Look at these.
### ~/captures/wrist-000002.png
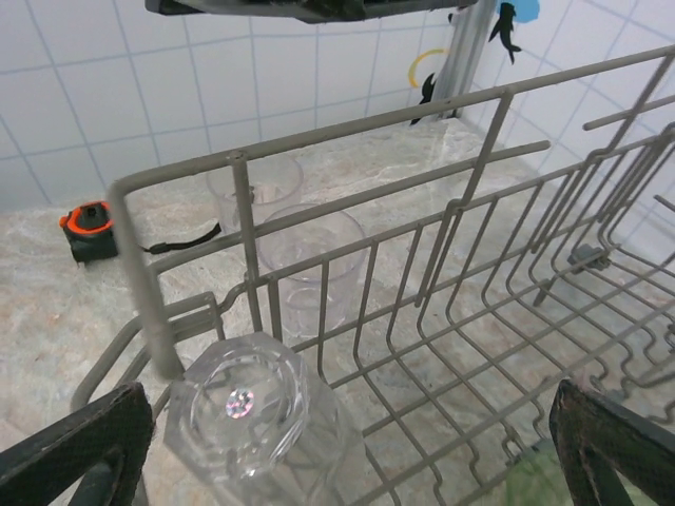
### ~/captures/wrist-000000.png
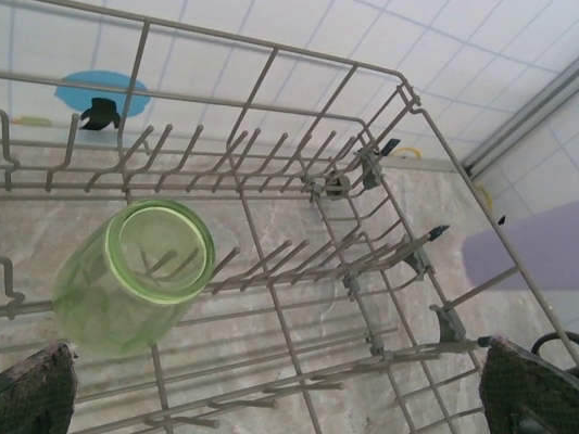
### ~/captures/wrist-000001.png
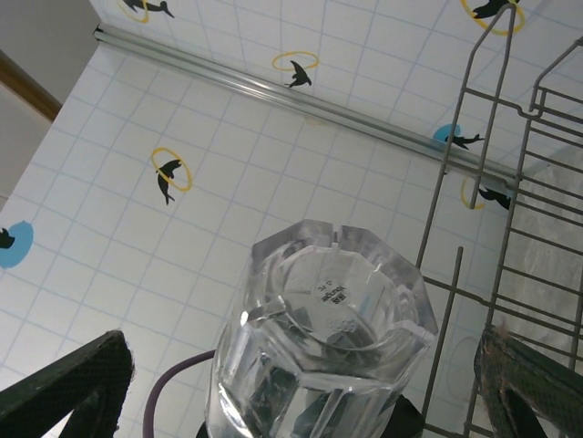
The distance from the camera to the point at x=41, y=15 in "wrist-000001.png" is 165 cm.
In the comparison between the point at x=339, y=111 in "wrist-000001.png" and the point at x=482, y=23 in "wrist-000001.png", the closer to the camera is the point at x=482, y=23 in "wrist-000001.png".
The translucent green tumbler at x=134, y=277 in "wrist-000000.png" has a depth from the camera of 22 cm.
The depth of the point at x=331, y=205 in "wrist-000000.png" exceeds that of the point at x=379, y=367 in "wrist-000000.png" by 15 cm.
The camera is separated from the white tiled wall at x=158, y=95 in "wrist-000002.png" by 47 cm.
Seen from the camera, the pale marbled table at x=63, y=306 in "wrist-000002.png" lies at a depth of 36 cm.
